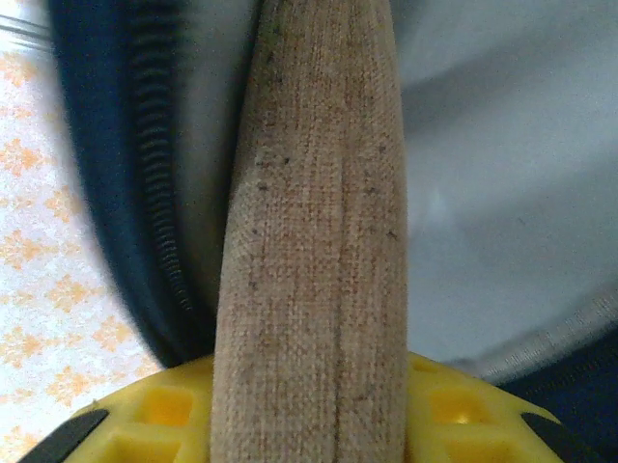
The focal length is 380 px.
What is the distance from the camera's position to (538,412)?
0.209 ft

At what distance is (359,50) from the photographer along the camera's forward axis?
0.06 meters

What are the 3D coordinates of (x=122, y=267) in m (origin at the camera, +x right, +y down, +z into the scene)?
(-0.031, 0.007, 0.062)

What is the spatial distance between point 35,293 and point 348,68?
0.67m

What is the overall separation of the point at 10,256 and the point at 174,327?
2.082ft

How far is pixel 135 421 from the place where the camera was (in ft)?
0.22

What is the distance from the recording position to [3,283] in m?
0.54

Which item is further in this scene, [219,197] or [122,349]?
[122,349]

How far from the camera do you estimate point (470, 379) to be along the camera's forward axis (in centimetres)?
7.5

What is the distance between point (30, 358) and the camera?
0.55 metres

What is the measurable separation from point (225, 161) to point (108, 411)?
5.0 cm

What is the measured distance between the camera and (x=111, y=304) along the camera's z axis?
618mm

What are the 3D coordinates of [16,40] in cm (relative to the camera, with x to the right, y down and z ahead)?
(-45.1, -28.5, 57.1)

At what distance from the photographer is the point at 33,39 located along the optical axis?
22.82 inches

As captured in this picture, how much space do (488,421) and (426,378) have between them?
0.01 metres

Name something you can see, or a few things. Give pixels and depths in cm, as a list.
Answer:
- brown book [309,241]: 5.6 cm
